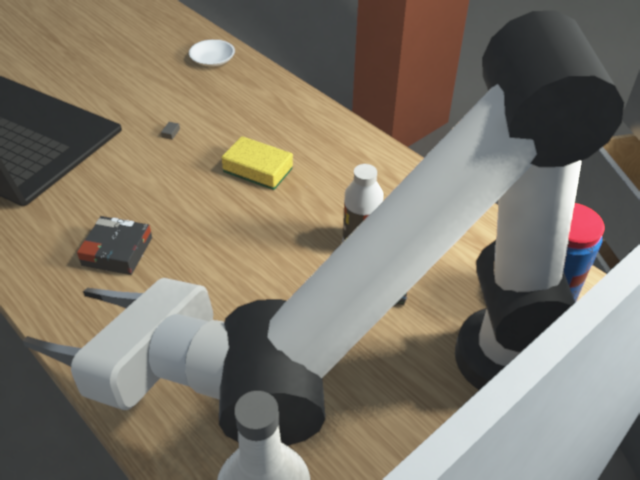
**Question:** farther from camera: the sponge @ (x=257, y=163) than the bowl @ (x=212, y=52)?
**Answer:** no

**Question:** Check the photo: how much farther is the surface at (x=42, y=118) than the box @ (x=115, y=245), in centimetres? Roughly is fine. Say it as you would aloud.
**Answer:** twenty-two centimetres

**Question:** Along the viewing direction, how far away is the surface at (x=396, y=255), in centimetres? Roughly is fine. Say it as you would aloud.
**Answer:** sixty centimetres

